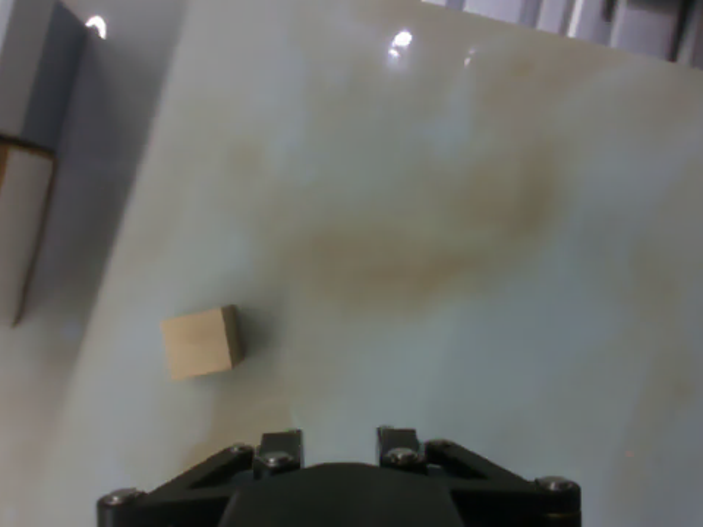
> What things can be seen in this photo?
A small tan block, a black gripper, some pale box-like objects at the left edge, and a ridged whitish object at the top right.
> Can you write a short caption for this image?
A black gripper faces a small tan block on a glossy, pale surface.
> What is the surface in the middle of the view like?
It is a smooth, shiny, pale surface with blurry brownish patches and bright light reflections.
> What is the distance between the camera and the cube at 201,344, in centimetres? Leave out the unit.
31.8
